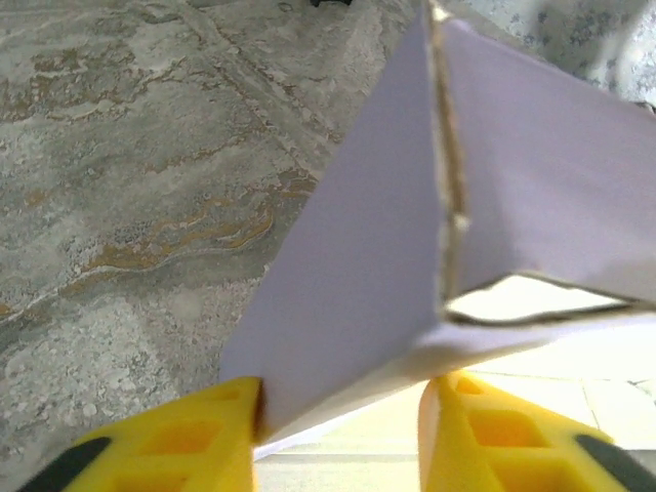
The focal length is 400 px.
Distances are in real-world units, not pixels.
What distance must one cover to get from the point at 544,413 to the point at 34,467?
14.1 centimetres

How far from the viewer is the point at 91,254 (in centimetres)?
15.8

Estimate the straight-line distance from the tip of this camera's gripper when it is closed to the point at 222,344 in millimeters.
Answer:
81

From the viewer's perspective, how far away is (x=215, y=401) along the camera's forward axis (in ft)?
0.250

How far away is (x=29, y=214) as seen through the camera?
156 mm

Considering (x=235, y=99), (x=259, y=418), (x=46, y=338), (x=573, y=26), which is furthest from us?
(x=573, y=26)

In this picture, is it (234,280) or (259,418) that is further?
(234,280)

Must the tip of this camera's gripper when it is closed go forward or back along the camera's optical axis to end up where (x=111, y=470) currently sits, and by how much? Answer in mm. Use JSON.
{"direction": "back", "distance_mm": 36}

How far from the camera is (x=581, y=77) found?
568 millimetres

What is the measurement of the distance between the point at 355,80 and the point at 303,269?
249 mm

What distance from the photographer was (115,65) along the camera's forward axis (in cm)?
21.2

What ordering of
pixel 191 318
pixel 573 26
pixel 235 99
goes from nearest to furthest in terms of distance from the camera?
pixel 191 318
pixel 235 99
pixel 573 26

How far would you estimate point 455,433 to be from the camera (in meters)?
0.064

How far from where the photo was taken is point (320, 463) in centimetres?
15.1

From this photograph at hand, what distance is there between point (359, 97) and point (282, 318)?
0.232 meters

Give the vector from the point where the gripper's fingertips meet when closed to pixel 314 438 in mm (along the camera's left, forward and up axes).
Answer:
(8, 58, -37)

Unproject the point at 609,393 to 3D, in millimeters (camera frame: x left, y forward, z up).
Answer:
(-158, 227, -84)

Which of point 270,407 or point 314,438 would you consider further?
point 314,438

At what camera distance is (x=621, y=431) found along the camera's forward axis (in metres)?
0.217

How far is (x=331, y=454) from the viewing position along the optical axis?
154mm

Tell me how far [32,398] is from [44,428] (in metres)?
0.011

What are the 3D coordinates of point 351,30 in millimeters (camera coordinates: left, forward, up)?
(-15, 333, 180)

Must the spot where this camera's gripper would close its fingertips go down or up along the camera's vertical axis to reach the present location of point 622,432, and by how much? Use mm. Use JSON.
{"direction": "down", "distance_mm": 66}

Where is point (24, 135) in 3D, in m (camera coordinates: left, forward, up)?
(0.133, 0.172, 0.048)

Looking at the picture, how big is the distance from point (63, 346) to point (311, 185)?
137 mm
